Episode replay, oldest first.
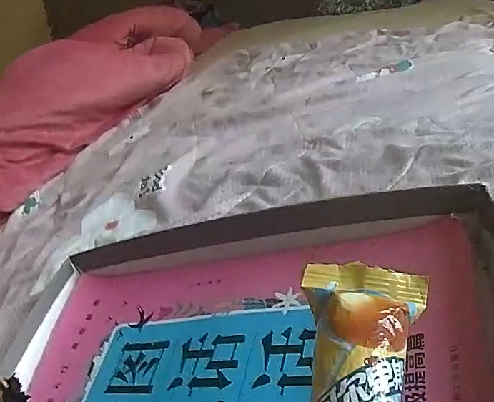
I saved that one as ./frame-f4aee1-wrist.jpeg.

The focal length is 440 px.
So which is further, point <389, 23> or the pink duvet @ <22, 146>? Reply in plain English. Of point <389, 23> and the pink duvet @ <22, 146>, the one sitting further away is point <389, 23>.
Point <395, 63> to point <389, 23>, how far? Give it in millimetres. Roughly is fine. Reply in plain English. The vector from point <395, 63> to point <389, 23> has a length of 638 millimetres.
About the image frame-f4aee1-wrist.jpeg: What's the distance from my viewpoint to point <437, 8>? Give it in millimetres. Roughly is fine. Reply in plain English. The distance from the camera to point <437, 8> comes out to 1241 millimetres.
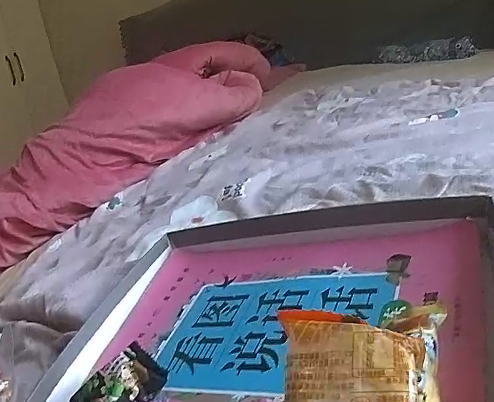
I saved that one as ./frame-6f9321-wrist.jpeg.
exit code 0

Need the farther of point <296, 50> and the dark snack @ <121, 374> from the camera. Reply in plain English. Looking at point <296, 50> and the dark snack @ <121, 374>, the one further back is point <296, 50>.
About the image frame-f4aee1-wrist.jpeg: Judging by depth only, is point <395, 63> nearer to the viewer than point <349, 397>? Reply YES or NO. NO
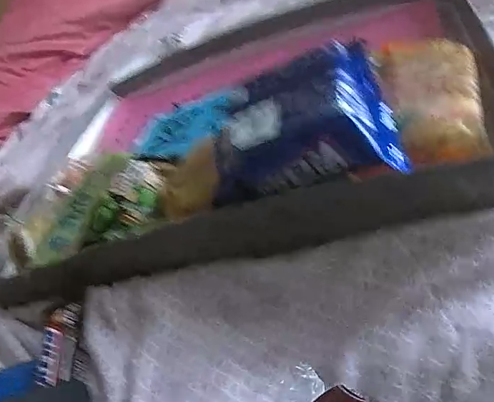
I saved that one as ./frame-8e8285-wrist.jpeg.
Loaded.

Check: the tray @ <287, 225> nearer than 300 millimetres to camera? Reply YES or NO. YES
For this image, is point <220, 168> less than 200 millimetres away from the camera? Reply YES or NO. YES
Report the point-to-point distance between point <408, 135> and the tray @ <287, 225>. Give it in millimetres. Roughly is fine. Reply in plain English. From point <408, 135> to the tray @ <287, 225> it is 54 millimetres.
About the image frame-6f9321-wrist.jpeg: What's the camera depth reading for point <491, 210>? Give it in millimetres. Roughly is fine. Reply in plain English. From the lens, point <491, 210> is about 280 millimetres away.
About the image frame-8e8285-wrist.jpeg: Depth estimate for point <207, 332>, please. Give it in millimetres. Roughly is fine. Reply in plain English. The distance from the camera to point <207, 332> is 166 millimetres.
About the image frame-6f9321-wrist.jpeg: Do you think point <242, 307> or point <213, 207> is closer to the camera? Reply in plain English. Of the two, point <242, 307> and point <213, 207>, the one nearest the camera is point <242, 307>.
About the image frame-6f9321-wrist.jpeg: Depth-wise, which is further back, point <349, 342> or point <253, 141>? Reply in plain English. Between point <349, 342> and point <253, 141>, the greater distance from the camera belongs to point <253, 141>.
